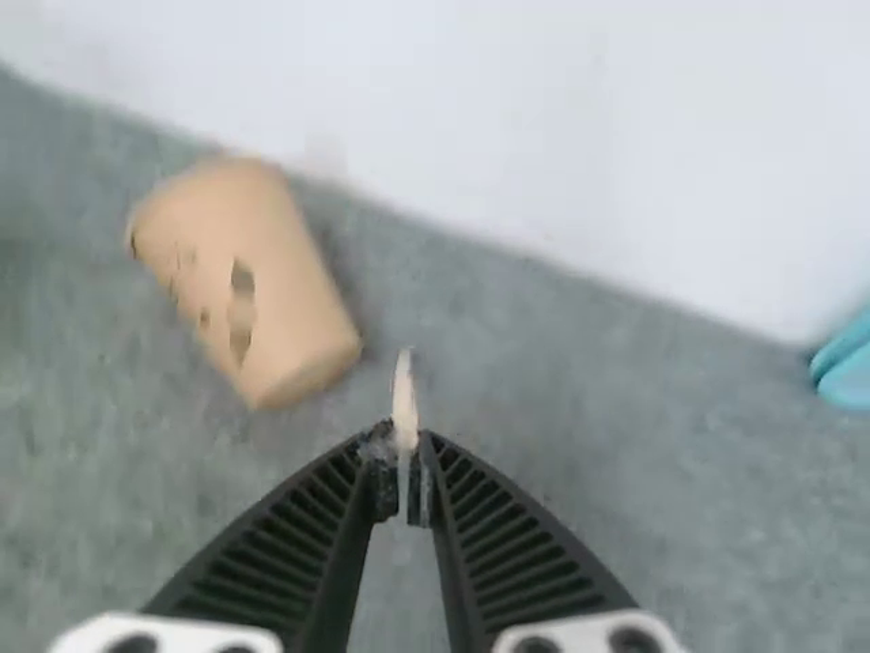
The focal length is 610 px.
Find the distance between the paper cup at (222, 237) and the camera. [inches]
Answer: 9.4 in
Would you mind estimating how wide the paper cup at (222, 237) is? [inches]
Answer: 2.3 in
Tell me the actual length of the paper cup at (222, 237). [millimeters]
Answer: 104 mm
